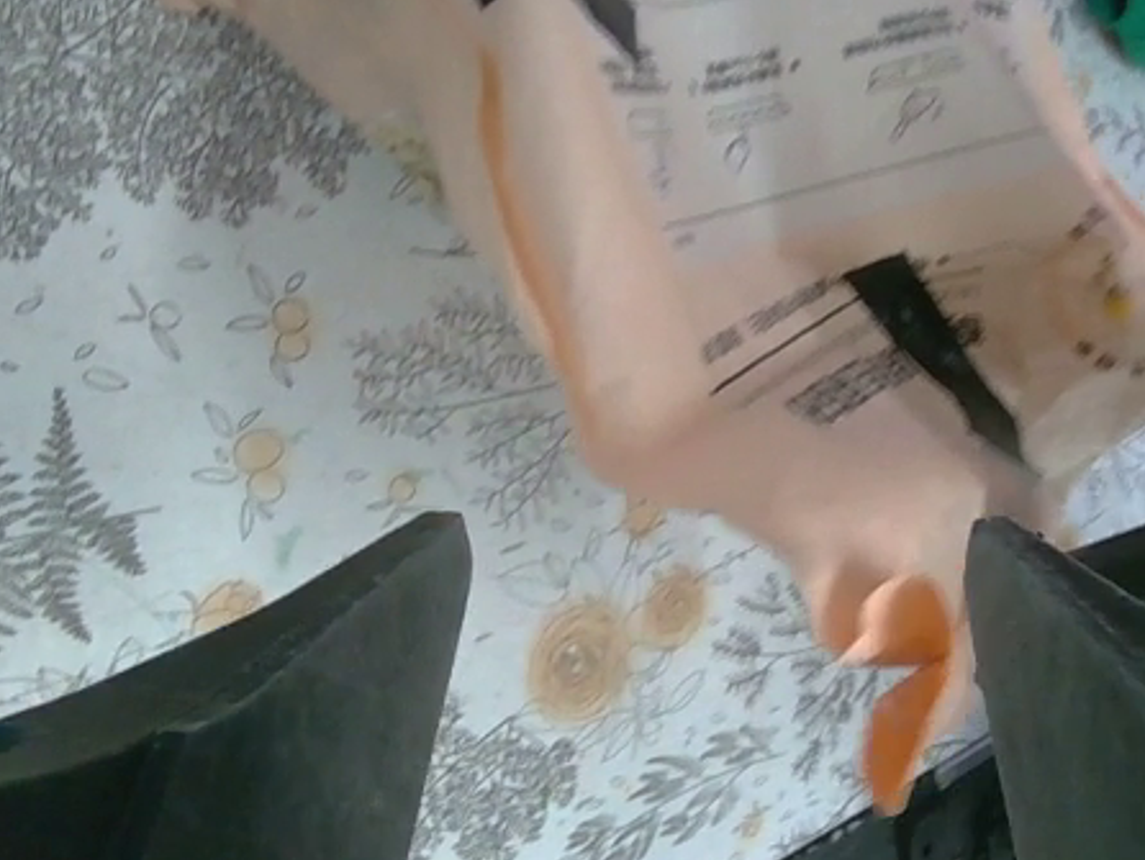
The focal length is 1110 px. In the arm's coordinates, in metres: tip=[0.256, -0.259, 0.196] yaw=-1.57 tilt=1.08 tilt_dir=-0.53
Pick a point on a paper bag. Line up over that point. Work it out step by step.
Paper bag: at (861, 306)
Going straight down, the gripper lands at: (233, 463)
Gap right in the picture: about 0.114 m
Gap up in the picture: about 0.041 m
Picture right, in the arm's axes = (cos(yaw), sin(yaw)) = (cos(-1.57), sin(-1.57)) = (0.001, -1.000)
Picture up, in the arm's axes = (-sin(yaw), cos(yaw)) = (1.000, 0.001)
Move = gap right * picture right + gap up * picture up = 0.114 * (0.001, -1.000) + 0.041 * (1.000, 0.001) = (0.041, -0.114) m
Goal = tip + move = (0.256, -0.259) + (0.041, -0.114) = (0.297, -0.373) m
Distance to move = sqrt(0.041^2 + (-0.114)^2) = 0.121 m
Lined up already (within 0.02 m)? 0.121 >= 0.02, so no
